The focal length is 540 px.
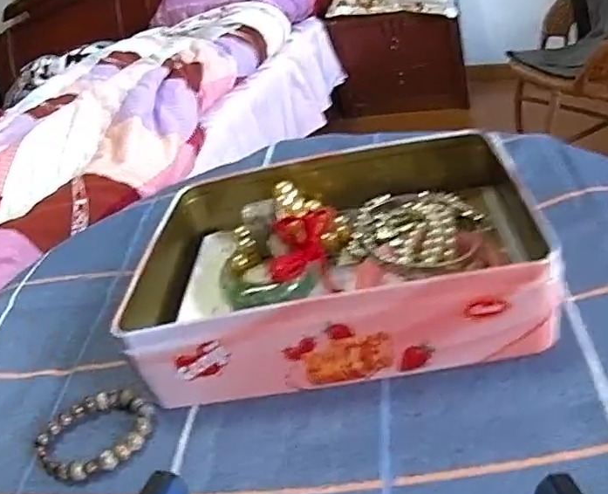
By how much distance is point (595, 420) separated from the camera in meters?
0.175

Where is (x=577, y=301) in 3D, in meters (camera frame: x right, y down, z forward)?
(0.130, 0.023, 0.231)

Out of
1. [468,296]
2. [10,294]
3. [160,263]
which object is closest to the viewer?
[468,296]

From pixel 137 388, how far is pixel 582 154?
0.320 meters

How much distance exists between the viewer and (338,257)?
305mm

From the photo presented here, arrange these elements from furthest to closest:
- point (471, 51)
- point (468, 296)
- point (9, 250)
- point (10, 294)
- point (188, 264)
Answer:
point (471, 51), point (9, 250), point (10, 294), point (188, 264), point (468, 296)

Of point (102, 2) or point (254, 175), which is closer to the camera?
point (254, 175)

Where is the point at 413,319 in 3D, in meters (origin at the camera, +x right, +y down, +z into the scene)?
(0.043, 0.029, 0.208)

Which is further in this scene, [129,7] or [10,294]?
[129,7]

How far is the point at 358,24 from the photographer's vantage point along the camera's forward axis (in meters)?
1.999

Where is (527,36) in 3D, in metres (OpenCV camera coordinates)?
(0.980, -1.005, 2.173)

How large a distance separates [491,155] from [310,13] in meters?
1.935

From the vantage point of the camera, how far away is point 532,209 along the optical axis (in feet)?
0.739

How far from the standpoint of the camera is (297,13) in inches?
75.58

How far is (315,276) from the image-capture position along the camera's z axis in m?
0.276

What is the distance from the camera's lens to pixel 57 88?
4.575 ft

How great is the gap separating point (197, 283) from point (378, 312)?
0.143 metres

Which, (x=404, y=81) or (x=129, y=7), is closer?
(x=404, y=81)

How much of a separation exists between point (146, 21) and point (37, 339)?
2344 mm

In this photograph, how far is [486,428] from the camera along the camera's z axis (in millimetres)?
189

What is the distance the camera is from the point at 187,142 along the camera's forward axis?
3.169 feet

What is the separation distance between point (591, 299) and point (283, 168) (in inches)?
7.72

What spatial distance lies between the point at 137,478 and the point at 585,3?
154.1 centimetres
